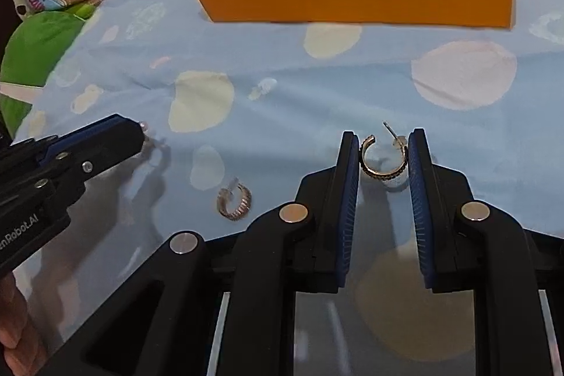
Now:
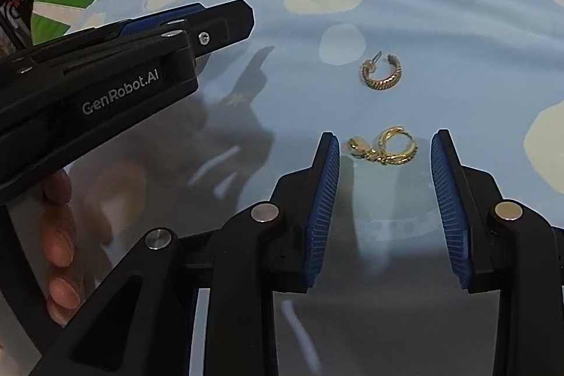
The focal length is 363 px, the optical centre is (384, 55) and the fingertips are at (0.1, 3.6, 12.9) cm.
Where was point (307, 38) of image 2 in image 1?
[183, 158]
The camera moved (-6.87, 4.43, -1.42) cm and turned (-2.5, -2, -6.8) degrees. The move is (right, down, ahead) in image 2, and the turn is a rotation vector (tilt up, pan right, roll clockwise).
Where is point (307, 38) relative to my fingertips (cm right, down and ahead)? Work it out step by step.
Match in image 1: (183, 158)
Lens distortion: too large to triangulate
Estimated depth ≈ 18.8 cm
Right of the camera = (x - centre x) · depth / focal length = (307 - 384) · 18.8 / 363 = -4.0 cm
Down from the camera = (y - centre y) · depth / focal length = (38 - 55) · 18.8 / 363 = -0.9 cm
Offset = (right, down, depth) - fingertips = (-4.0, -0.9, 18.8) - (0.1, 3.6, 12.9) = (-4.1, -4.5, 5.9) cm
Would the fingertips close on that exact spot? no
